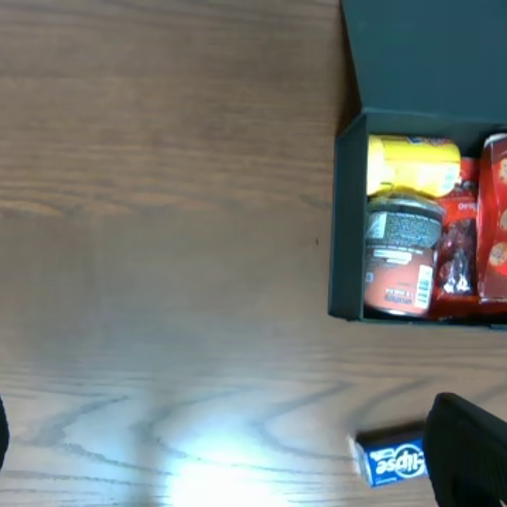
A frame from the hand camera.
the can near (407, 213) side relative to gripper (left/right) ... right
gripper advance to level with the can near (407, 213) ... 0.305 m
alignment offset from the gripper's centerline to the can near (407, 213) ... 0.173 m to the right, 0.073 m down
